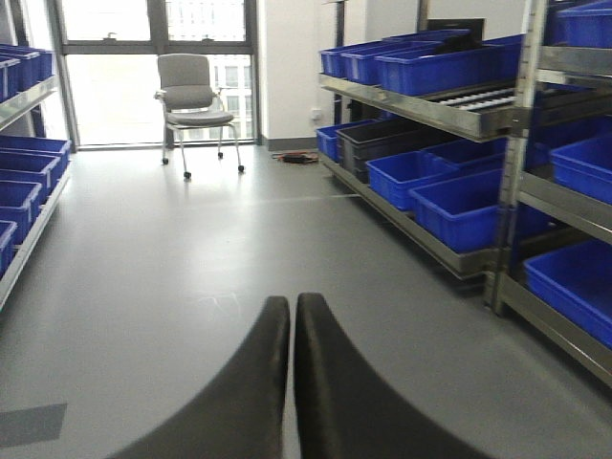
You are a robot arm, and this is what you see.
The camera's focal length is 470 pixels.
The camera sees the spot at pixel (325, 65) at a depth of 296 cm.
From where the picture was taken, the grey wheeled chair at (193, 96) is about 395 cm away.
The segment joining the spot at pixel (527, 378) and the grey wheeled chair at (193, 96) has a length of 326 cm.
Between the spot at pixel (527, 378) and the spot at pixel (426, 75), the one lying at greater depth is the spot at pixel (426, 75).
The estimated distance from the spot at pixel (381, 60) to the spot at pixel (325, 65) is 79 cm.
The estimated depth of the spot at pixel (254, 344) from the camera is 9 cm.
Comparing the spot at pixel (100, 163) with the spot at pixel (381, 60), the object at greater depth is the spot at pixel (100, 163).
